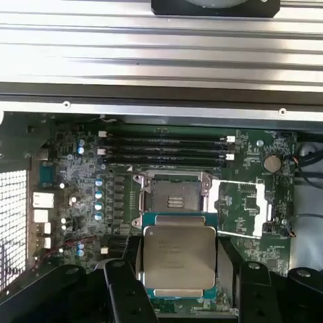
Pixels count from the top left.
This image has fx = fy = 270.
**What is the depth value of the cpu at (178, 260) (inches)? Just the number.**
6.2

**How far is the surface at (85, 32) from where the picture was taken (inches)? Just the number.**
6.7

**What's the camera's distance to the green motherboard at (78, 175) (inches)? Just the number.**
12.7

**How far does the surface at (300, 97) lie from the point of view of this shot (inches)? Just the number.**
6.7

**Distance from camera to the surface at (100, 80): does it exceed 10 in? Return a boolean.**
false

